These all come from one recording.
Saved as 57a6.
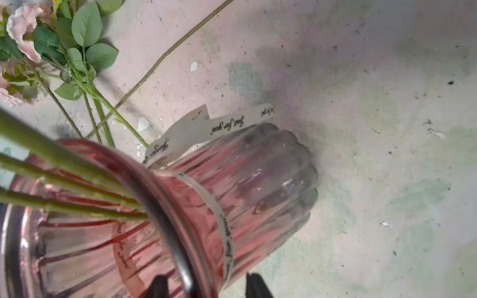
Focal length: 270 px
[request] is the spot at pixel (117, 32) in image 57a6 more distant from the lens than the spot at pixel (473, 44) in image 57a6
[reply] yes
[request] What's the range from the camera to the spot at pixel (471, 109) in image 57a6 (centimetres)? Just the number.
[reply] 22.4
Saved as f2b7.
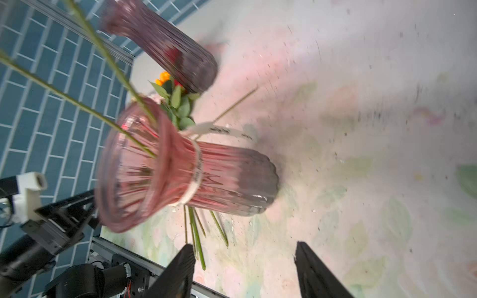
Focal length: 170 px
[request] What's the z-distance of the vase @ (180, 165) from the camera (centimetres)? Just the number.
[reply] 13.5
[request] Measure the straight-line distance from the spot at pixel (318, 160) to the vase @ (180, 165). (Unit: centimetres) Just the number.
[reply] 20.9
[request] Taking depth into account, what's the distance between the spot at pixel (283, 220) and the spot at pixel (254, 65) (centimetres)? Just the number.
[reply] 30.1
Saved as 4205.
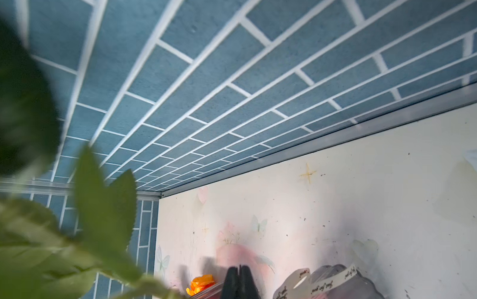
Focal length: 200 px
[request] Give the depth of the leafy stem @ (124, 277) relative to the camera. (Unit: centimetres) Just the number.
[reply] 9.4
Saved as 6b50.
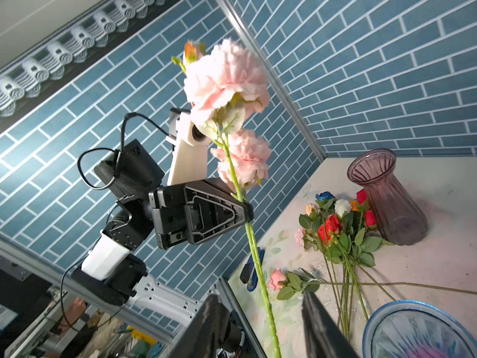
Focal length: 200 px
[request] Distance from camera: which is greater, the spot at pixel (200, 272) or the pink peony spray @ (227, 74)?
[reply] spot at pixel (200, 272)
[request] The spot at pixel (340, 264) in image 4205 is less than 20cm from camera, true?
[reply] no
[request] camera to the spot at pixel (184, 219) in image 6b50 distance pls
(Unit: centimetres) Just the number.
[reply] 21.7
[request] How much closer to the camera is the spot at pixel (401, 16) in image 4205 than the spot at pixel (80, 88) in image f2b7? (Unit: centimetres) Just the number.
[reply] 47.6
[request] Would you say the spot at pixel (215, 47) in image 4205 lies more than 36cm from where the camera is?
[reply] no
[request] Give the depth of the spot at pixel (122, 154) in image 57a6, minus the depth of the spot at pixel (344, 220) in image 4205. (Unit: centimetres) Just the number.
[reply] -22.5
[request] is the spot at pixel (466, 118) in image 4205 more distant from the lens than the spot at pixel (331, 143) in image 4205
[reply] no
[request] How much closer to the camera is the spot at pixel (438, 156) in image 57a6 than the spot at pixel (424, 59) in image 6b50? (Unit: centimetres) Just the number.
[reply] 21.3
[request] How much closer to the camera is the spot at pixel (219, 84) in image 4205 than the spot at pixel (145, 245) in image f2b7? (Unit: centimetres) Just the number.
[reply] 21.4
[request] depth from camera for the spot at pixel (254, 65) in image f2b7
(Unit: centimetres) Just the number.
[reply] 36.7
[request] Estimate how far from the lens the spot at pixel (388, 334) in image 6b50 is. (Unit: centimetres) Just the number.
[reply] 21.0
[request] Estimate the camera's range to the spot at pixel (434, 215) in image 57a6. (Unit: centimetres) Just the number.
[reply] 23.9
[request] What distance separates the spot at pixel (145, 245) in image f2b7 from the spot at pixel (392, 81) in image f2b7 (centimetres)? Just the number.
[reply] 60.9
